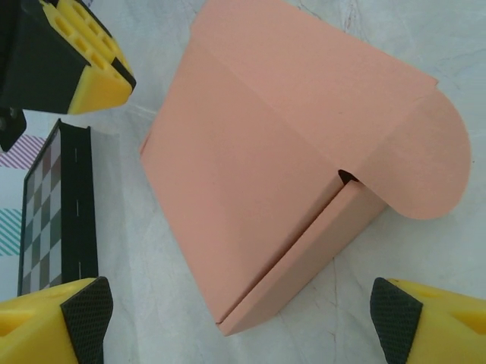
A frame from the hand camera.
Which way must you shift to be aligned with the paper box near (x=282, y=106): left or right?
Right.
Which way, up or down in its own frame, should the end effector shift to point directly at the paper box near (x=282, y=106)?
Up.
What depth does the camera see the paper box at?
About 0.129 m.
